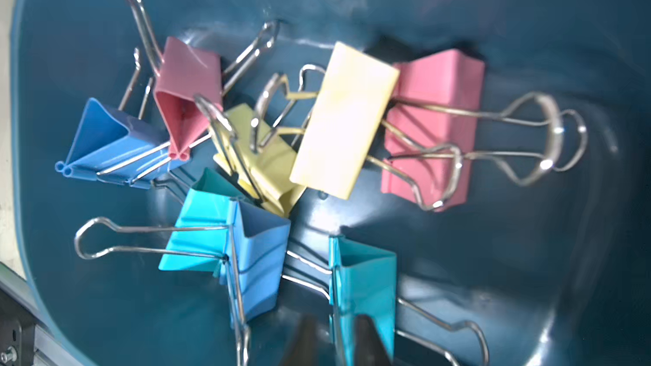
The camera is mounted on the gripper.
**Approach-axis distance from fingertips to the pale yellow clip seen at (358,82), please. Roughly is fine. Tell me briefly.**
Around 46 mm to go.

**Left or right of the gripper: the pink clip seen at (190,69)? Tell me briefly.**
left

**How much left-right adjustment before the fingers are lined up with the pale yellow clip seen at (358,82)? Roughly is fine. Tell me briefly.**
Maybe 7 mm to the right.

**Operator here: in the gripper camera, should I jog up or down to aim at the pale yellow clip seen at (358,82)? Tell me briefly.**
Should be up.

